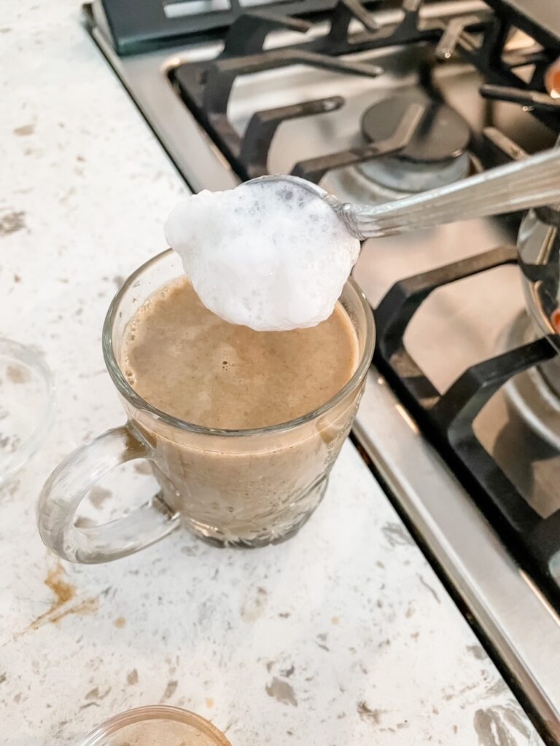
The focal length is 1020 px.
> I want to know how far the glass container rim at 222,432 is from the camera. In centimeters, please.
30.2 cm
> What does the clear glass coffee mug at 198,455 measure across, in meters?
0.094 m
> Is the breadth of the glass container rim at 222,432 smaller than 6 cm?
No
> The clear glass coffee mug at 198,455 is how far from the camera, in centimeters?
32.0 cm
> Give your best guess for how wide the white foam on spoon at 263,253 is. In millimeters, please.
57 mm
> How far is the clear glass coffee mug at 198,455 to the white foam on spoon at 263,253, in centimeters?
6.7 cm
